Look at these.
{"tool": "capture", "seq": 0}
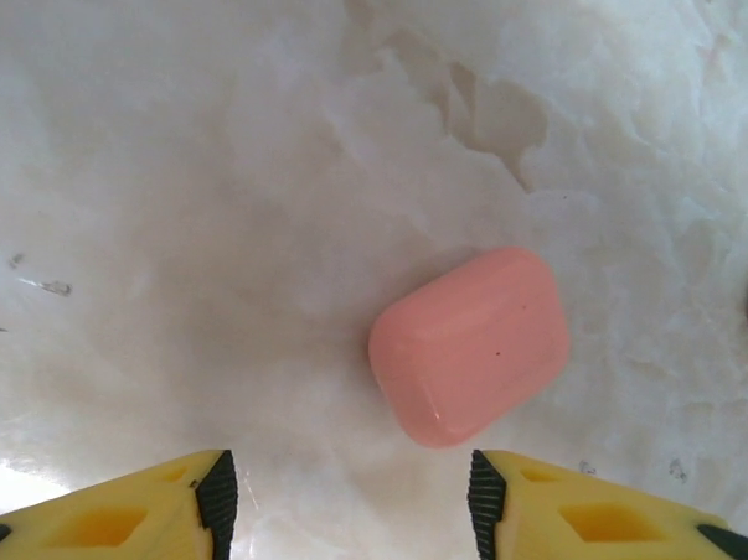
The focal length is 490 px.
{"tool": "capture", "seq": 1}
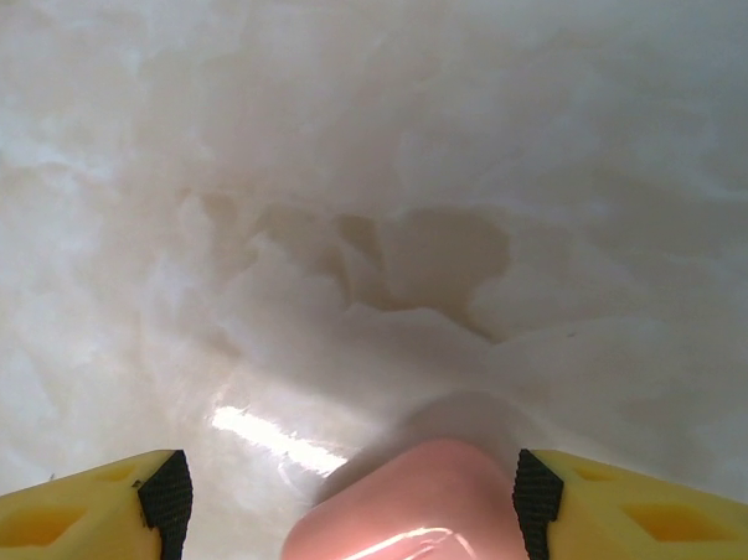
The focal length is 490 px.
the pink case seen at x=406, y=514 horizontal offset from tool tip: right by 0.4 in
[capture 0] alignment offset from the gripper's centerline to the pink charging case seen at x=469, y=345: right by 1.2 in, then up by 0.1 in
